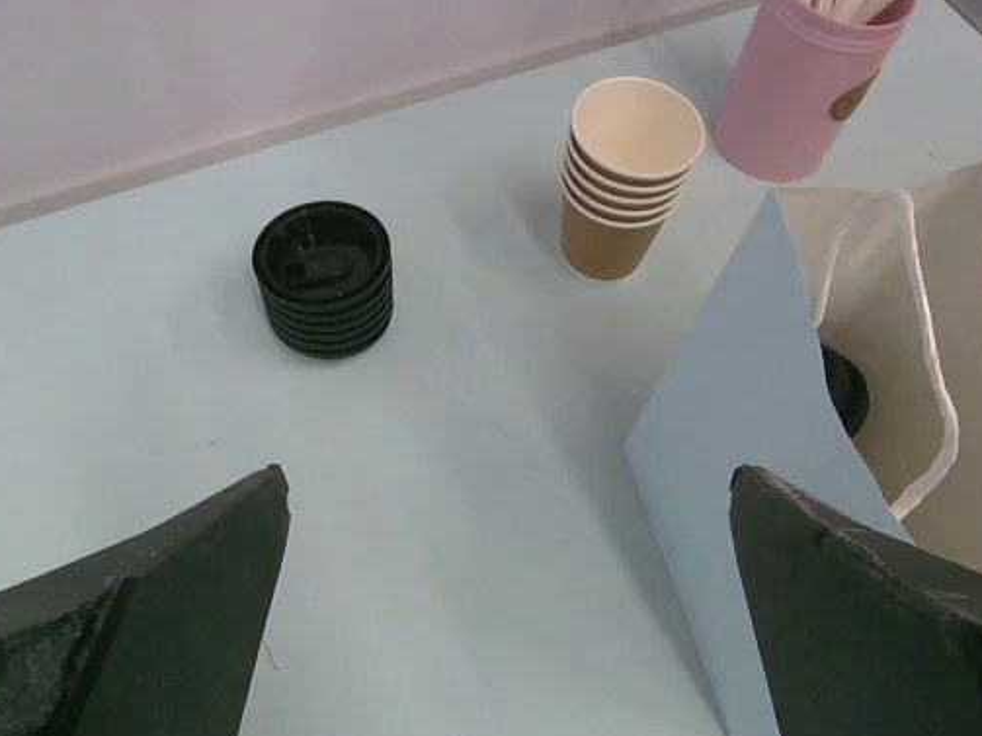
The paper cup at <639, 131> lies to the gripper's right.
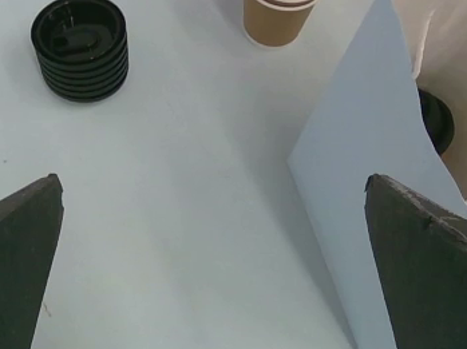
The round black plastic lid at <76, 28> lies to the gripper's left.
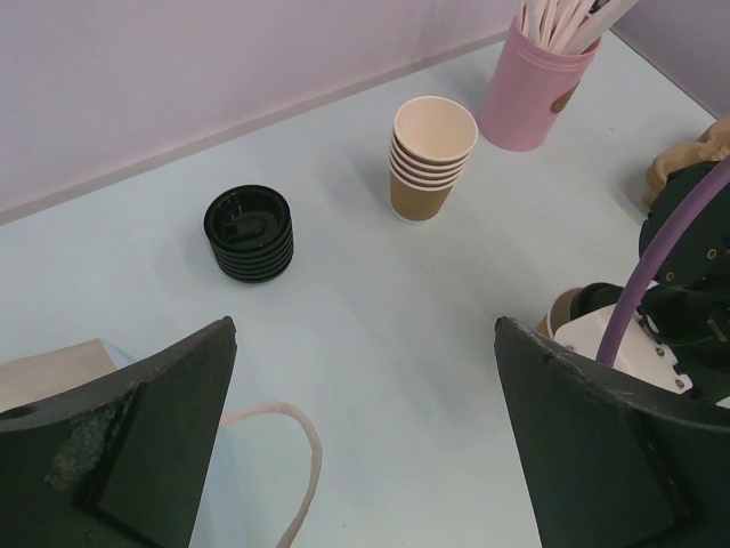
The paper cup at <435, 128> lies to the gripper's right.
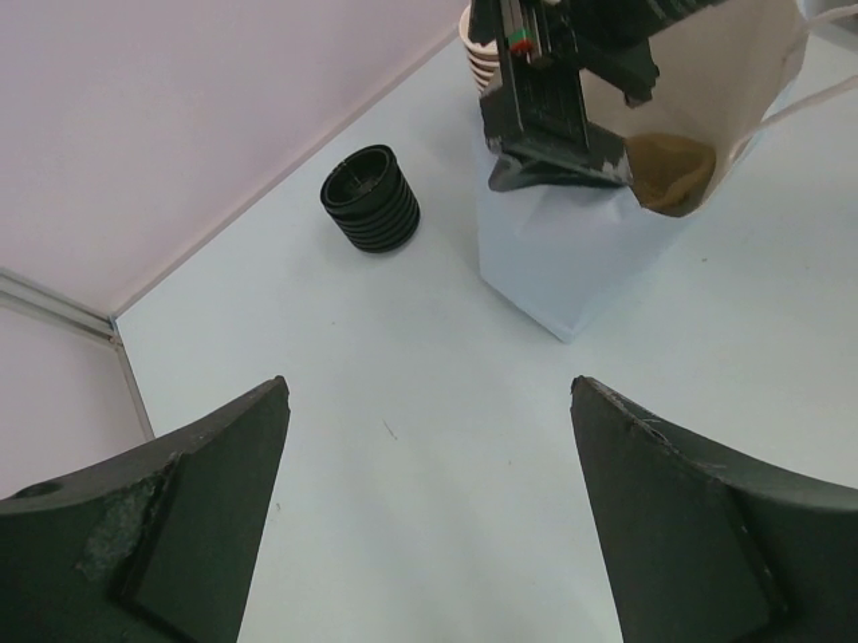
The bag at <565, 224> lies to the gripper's right.
